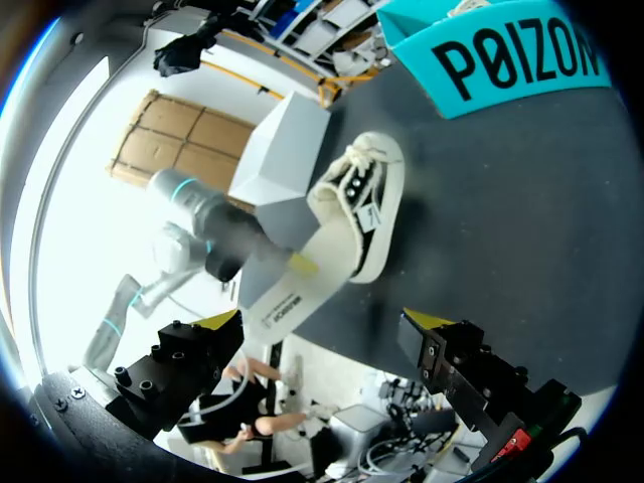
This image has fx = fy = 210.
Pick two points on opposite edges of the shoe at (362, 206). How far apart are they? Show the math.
Real size ~ 13.6 cm
Edges: (308, 194), (396, 214)
Size in pixels = sqrt((396 - 308)**2 + (214 - 194)**2) = 90 px
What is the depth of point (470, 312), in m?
0.187
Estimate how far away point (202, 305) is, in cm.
141.8
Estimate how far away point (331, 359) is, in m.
1.253
